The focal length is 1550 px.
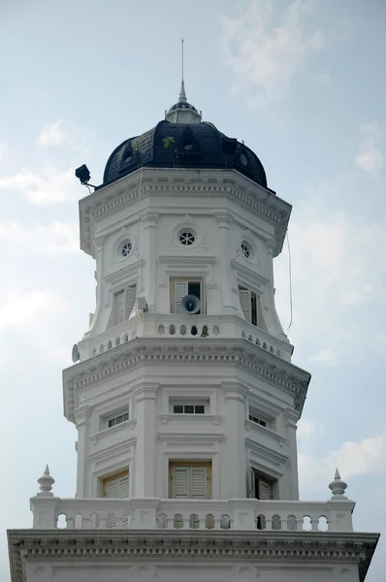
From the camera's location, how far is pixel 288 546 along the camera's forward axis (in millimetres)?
39188

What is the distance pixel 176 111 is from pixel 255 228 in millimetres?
6040

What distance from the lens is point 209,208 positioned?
46688 millimetres

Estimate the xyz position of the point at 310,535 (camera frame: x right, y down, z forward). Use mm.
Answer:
(2990, 6213, 39281)

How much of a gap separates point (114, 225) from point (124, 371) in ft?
18.2

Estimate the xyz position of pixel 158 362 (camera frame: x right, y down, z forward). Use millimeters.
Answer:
(-969, 2007, 43594)

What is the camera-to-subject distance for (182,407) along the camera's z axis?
43.2 m

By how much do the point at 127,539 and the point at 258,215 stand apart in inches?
508

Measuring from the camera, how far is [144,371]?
4341cm

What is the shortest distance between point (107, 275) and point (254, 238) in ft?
15.3

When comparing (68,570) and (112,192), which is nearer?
(68,570)

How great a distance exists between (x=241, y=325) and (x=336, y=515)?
698 centimetres

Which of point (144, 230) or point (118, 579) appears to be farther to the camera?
point (144, 230)

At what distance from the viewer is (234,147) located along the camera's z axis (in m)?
47.8

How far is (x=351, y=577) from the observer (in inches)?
1540

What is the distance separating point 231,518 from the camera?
3975 centimetres

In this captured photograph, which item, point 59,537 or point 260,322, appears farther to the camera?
point 260,322

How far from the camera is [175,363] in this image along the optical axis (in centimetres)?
4359

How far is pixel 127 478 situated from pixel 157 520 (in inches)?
116

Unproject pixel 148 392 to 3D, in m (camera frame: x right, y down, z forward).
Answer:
(-1.23, 2.81, 43.00)

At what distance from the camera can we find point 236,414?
4269cm
